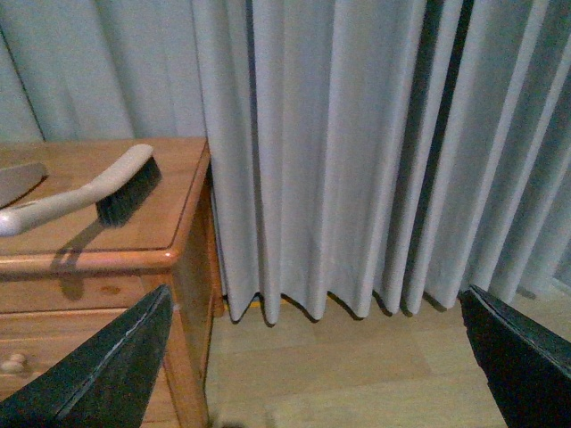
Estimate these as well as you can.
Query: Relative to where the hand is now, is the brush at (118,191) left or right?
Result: left
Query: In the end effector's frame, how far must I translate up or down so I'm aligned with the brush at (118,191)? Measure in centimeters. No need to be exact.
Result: 14 cm down
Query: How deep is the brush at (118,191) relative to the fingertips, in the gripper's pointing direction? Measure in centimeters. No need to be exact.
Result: about 35 cm
